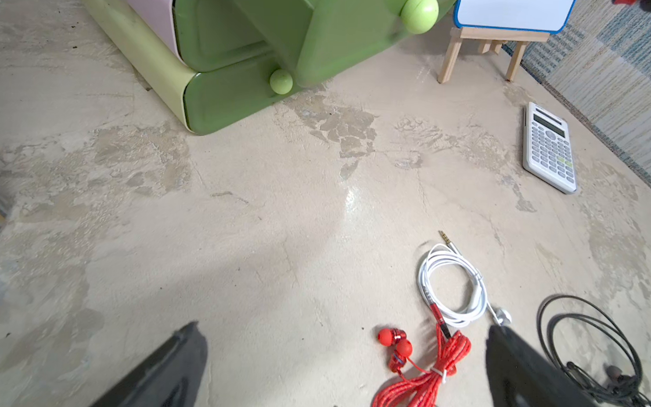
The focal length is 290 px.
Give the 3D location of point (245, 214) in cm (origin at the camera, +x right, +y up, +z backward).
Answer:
(-7.1, -0.8, -27.6)

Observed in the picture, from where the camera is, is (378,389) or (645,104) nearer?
(378,389)

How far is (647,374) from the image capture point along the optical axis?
0.291 meters

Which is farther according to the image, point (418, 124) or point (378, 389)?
point (418, 124)

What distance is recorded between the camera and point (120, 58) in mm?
330

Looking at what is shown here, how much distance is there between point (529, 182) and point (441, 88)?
0.624ft

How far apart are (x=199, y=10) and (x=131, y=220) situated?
0.160 m

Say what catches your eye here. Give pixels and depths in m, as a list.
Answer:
- calculator (549, 147): 0.429 m

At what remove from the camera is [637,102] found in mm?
498

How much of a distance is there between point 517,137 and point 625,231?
0.627 feet

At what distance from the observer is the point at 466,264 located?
0.296 m

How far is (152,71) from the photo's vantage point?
27.3 cm

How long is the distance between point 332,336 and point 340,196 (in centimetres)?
12.4

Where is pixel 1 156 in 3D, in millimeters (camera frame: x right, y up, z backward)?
(-255, 37, -252)

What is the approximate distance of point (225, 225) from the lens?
0.266 metres

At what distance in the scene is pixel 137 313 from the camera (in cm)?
22.2

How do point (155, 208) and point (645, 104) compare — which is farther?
point (645, 104)

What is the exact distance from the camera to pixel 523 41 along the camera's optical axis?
486 mm
